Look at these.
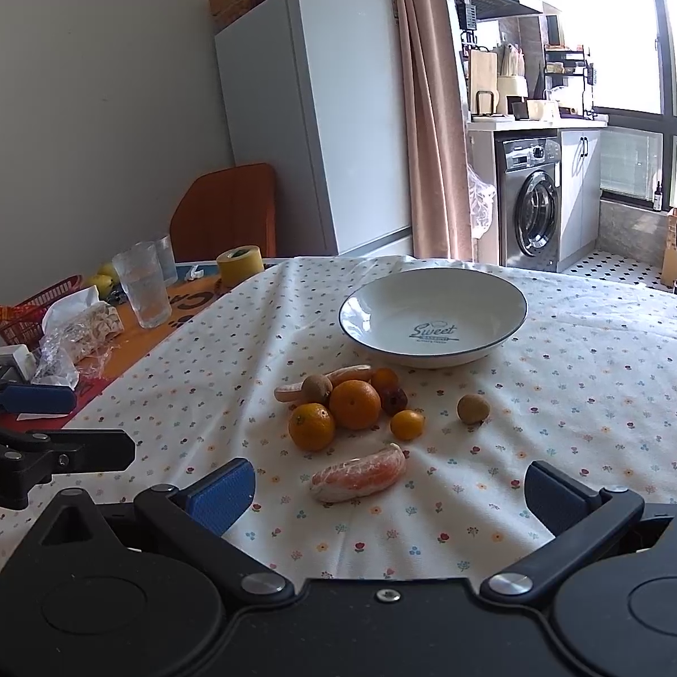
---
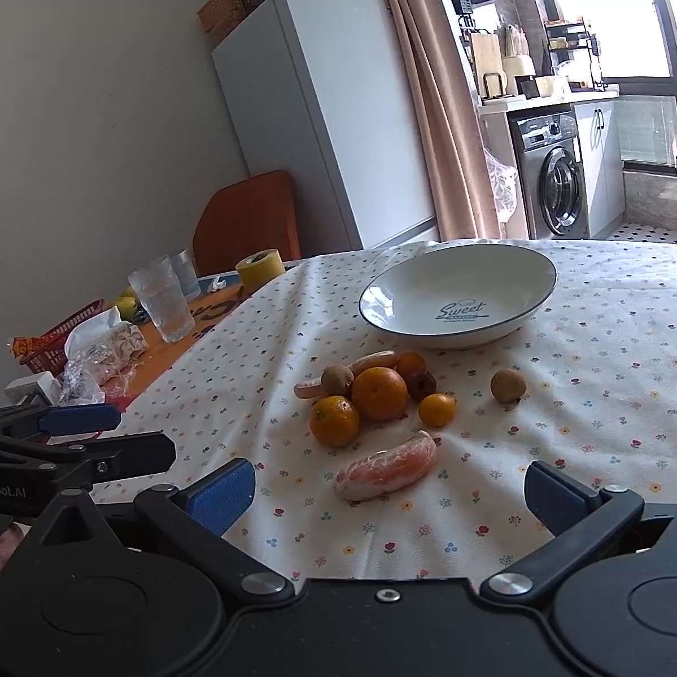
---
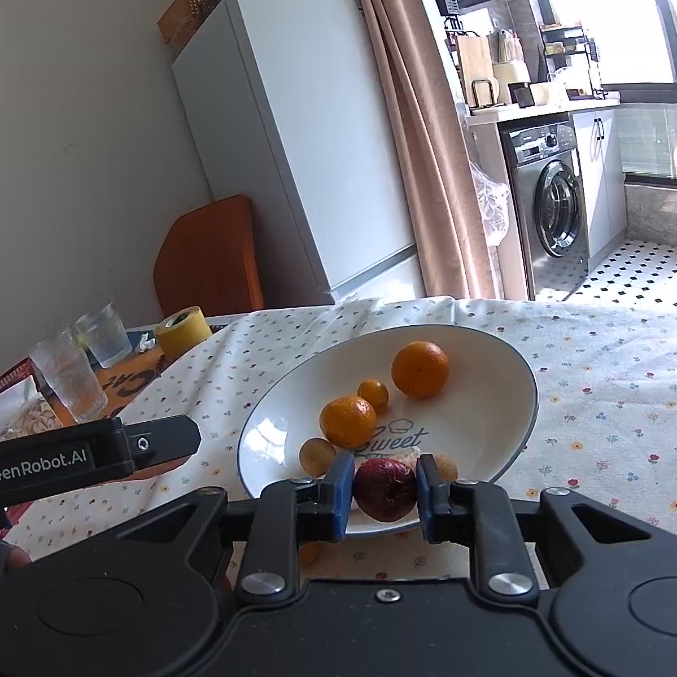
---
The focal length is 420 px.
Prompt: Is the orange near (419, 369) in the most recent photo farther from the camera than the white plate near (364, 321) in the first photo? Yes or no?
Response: No

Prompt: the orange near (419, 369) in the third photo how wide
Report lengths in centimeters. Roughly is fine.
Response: 4

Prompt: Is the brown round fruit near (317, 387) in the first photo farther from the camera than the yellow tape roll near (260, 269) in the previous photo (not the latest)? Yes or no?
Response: No

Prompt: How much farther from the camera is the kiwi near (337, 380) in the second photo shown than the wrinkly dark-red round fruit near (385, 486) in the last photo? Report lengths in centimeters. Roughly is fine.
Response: 21

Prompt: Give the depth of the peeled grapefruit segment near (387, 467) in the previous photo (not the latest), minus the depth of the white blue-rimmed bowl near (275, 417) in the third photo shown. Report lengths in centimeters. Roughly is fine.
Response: -5

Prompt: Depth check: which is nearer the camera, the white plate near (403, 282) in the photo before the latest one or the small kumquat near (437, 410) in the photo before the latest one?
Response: small kumquat

